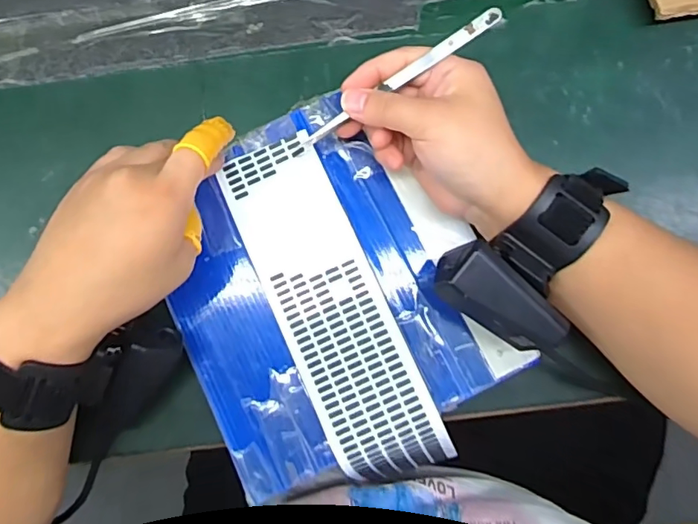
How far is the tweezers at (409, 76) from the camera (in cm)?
30.1
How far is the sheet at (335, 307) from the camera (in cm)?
32.3
